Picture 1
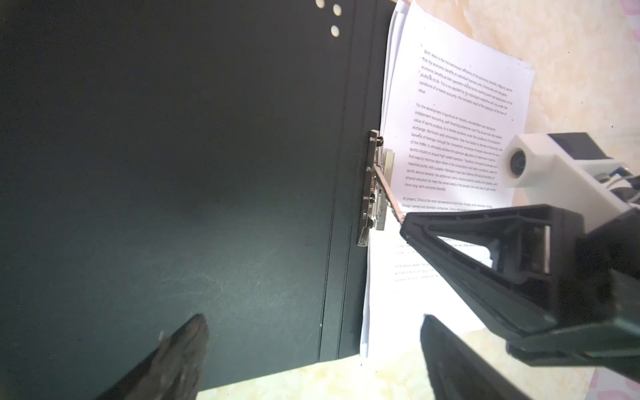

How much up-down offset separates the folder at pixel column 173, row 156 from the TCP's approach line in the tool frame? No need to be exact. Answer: The folder at pixel column 173, row 156 is 0.05 meters up.
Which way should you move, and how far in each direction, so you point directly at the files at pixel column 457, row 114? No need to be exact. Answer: Correction is 0.15 meters right and 0.06 meters up.
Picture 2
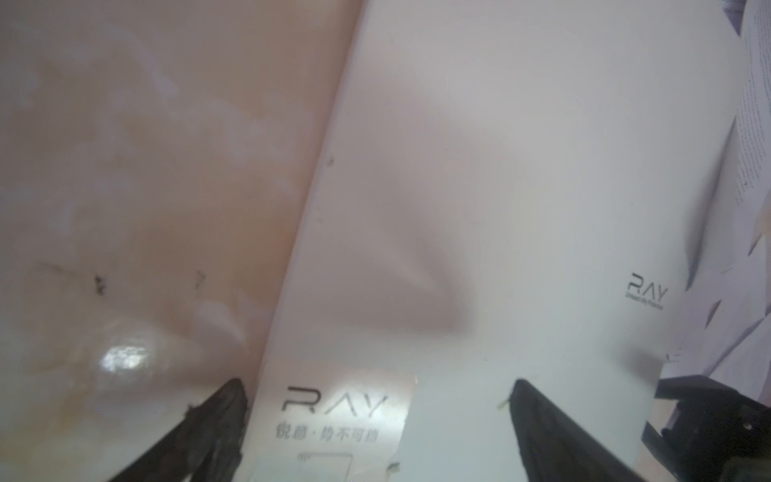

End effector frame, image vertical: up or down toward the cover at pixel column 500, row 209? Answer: Move the hand up.
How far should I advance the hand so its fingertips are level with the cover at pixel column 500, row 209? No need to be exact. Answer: Something like 0.04 meters.
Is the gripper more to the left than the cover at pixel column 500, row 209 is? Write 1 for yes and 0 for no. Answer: 1
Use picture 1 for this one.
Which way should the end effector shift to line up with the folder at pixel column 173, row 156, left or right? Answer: That's left.
